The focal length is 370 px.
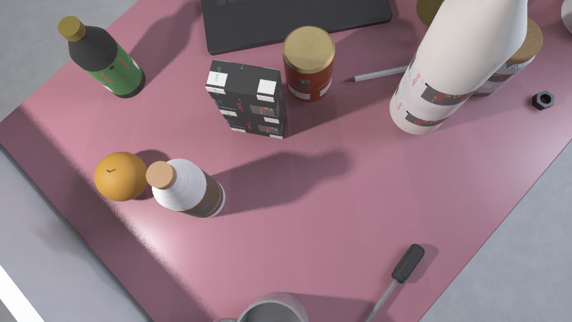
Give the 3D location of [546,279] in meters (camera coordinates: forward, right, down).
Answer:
(1.397, 0.973, 0.442)

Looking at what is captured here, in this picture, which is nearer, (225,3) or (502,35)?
(502,35)

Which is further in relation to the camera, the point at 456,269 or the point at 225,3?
the point at 225,3

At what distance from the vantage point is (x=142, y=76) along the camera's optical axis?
2.081 feet

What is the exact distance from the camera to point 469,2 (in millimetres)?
347

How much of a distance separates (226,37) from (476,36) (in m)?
0.414

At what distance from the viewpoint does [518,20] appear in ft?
1.113

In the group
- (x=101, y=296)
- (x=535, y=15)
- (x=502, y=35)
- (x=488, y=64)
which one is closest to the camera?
(x=502, y=35)

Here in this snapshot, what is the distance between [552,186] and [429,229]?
124.2 cm

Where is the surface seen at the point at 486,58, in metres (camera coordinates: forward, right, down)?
(0.365, 0.195, -0.100)

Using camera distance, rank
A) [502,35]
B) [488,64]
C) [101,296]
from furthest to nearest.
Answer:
[101,296]
[488,64]
[502,35]

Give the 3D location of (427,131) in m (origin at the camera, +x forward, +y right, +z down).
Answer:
(0.582, 0.220, -0.045)

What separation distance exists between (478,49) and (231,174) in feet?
1.256

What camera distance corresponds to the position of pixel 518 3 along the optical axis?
0.325m

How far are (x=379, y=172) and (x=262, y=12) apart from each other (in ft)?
1.113

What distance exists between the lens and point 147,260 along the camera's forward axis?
57.2cm

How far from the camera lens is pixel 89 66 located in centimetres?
52.9

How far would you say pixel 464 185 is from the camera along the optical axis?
57.0 cm

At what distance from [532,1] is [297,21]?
40.1 centimetres

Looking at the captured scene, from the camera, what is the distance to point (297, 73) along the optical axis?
0.520 m

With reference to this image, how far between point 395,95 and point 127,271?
486 mm

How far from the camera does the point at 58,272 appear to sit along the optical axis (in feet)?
1.569
